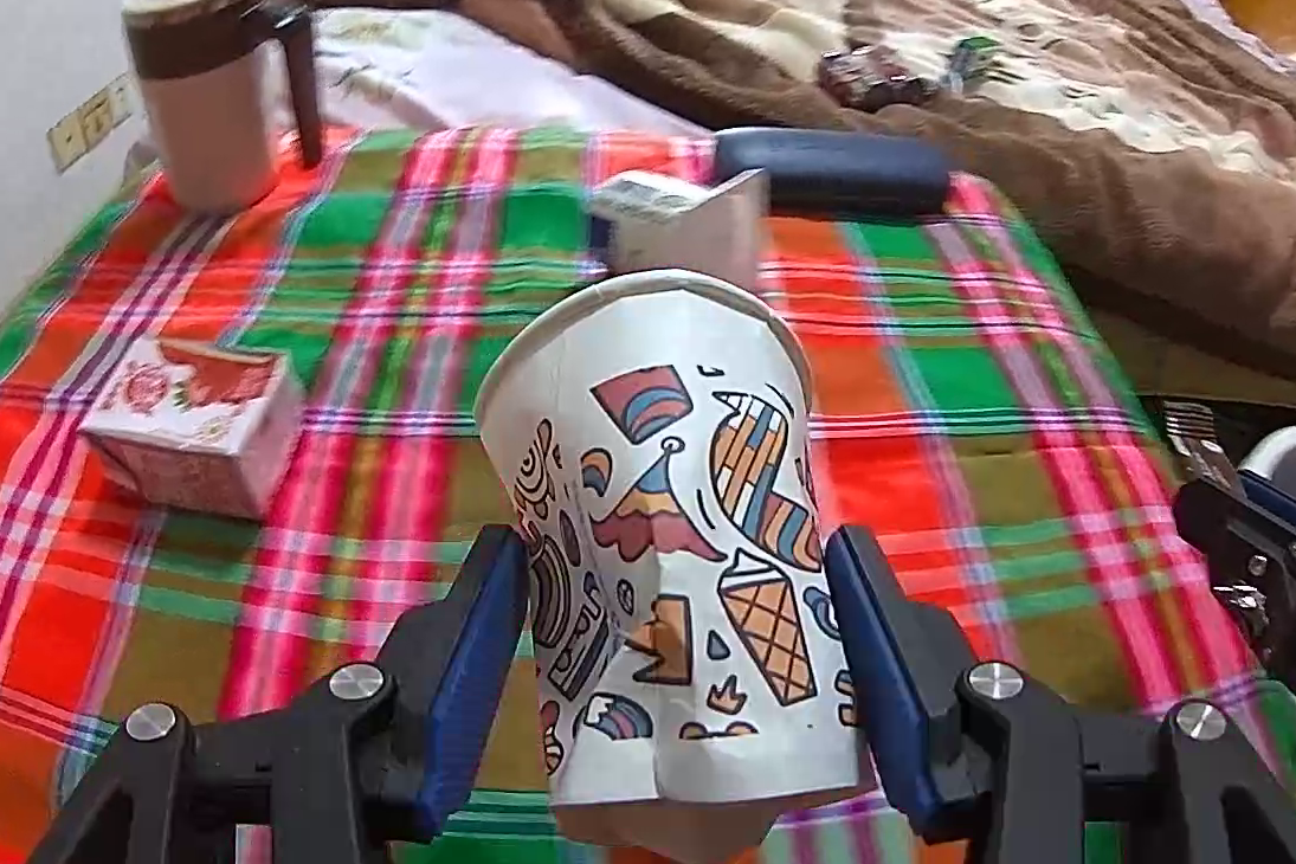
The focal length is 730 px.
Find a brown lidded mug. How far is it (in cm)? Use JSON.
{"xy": [205, 90], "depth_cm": 29.4}
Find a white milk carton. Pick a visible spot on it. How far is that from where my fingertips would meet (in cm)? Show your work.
Where the fingertips would meet: at (678, 542), depth ≈ 13.1 cm
White milk carton: at (676, 221), depth ≈ 27.2 cm
Ahead = object depth - fingertip depth = 27.2 - 13.1 = 14.1 cm
Right of the fingertips ≈ -0.1 cm
Down from the fingertips ≈ -8.4 cm
Straight-line distance = √(ahead² + right² + down²) = √(14.1² + (-0.1)² + (-8.4)²) = 16.4 cm
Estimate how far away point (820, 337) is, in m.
0.312
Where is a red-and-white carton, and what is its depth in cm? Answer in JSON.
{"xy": [192, 420], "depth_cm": 19.8}
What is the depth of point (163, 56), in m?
0.271
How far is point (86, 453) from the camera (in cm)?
21.7
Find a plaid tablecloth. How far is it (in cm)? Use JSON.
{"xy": [406, 257], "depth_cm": 32.8}
